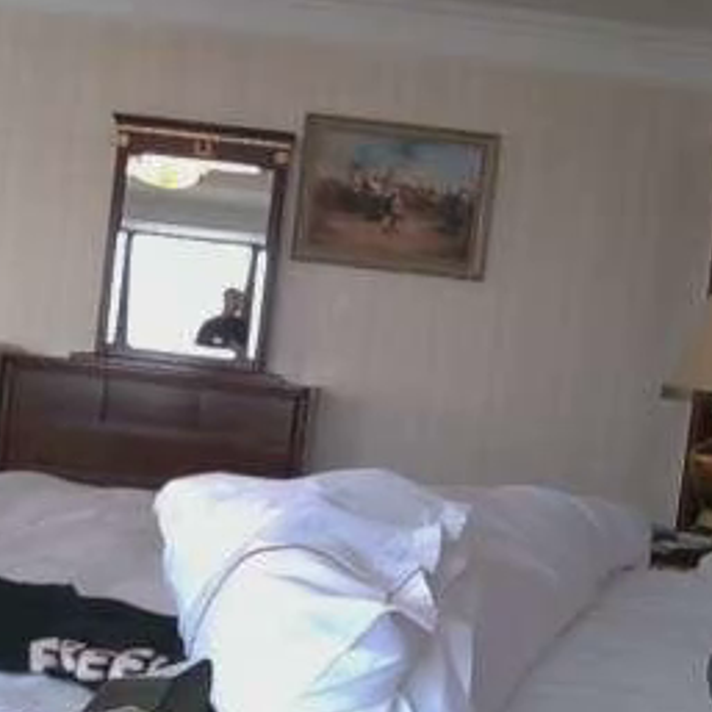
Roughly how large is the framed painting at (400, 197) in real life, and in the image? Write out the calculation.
Actual span ≈ 78.5 cm
Edges: (297, 185), (489, 208)
Span in the image = √((489 − 297)² + (208 − 185)²) = 193 px
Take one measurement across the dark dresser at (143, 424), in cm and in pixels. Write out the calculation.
Actual span ≈ 112.4 cm
Edges: (2, 411), (305, 440)
Span in the image = √((305 − 2)² + (440 − 411)²) = 304 px
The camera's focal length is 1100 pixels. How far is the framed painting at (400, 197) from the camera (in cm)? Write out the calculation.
Depth = focal length × actual span ÷ span in the image = 1100 × 78.5 ÷ 193 = 447.4 cm
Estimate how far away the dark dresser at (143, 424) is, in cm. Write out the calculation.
Depth = focal length × actual span ÷ span in the image = 1100 × 112.4 ÷ 304 = 406.7 cm
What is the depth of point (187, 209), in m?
4.405
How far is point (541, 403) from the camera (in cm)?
448.9
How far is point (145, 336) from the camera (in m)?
4.443
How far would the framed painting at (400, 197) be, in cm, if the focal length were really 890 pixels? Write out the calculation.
Depth = focal length × actual span ÷ span in the image = 890 × 78.5 ÷ 193 = 362.0 cm
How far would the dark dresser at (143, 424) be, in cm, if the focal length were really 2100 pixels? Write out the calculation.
Depth = focal length × actual span ÷ span in the image = 2100 × 112.4 ÷ 304 = 776.4 cm
